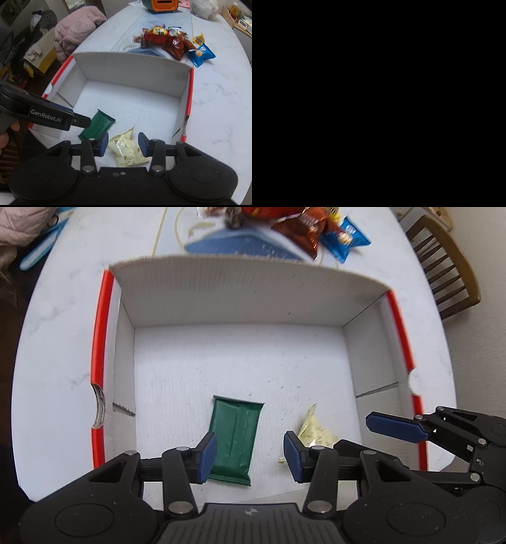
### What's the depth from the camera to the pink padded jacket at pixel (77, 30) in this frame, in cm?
80.9

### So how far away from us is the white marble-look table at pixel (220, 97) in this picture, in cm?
24.2

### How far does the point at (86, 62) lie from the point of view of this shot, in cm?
27.3

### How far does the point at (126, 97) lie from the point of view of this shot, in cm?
29.6

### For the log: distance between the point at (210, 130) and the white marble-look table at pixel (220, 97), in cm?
10.5

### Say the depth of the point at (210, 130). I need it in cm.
21.8

